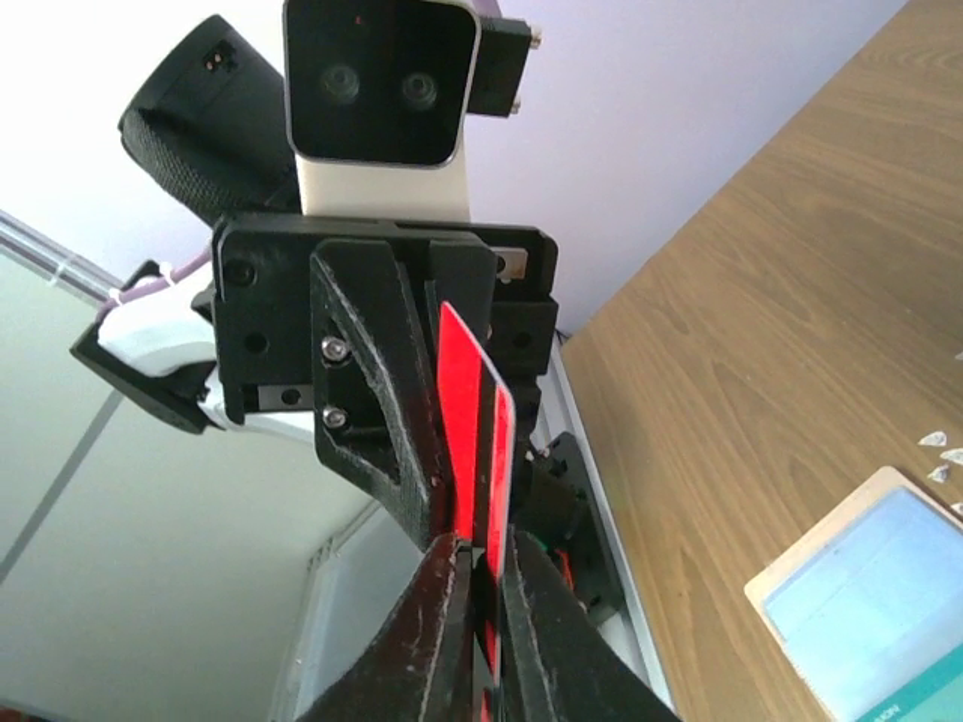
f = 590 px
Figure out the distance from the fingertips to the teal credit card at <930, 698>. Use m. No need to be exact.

Something like 0.25 m.

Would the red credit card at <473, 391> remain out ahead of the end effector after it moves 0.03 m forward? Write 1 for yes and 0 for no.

0

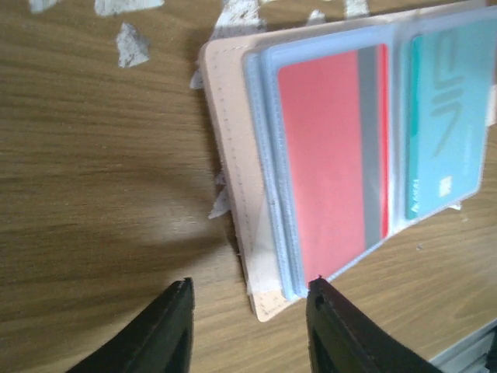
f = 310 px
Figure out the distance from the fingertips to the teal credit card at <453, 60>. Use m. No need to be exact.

Something like 0.13 m.

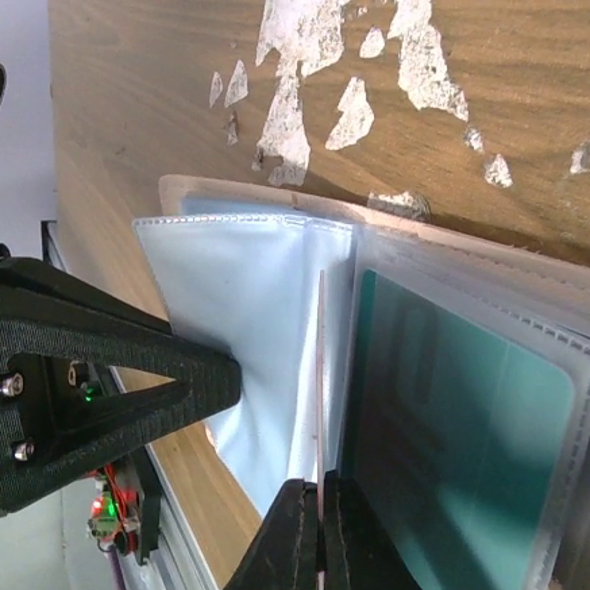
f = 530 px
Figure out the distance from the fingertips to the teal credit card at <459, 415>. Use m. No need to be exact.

Something like 0.03 m.

